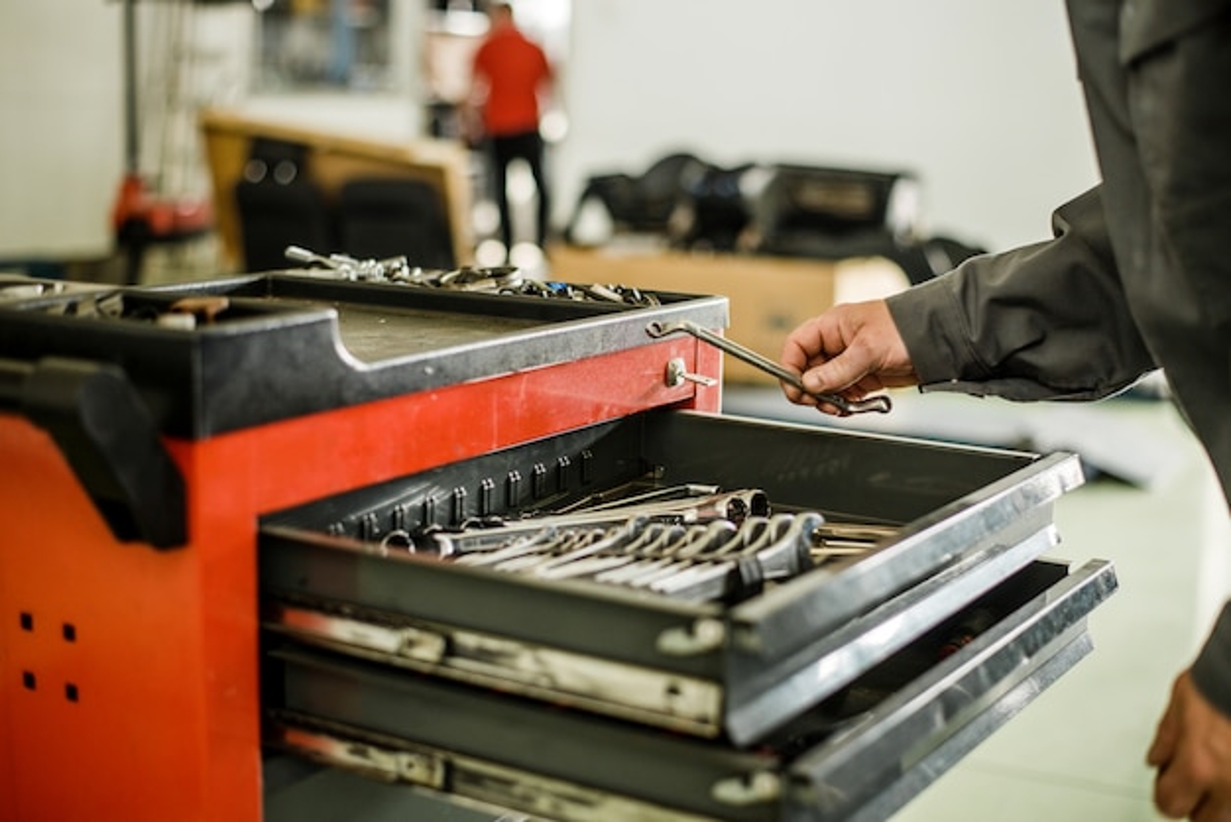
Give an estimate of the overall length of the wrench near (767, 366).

0.18 m.

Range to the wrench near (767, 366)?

1.62 m.

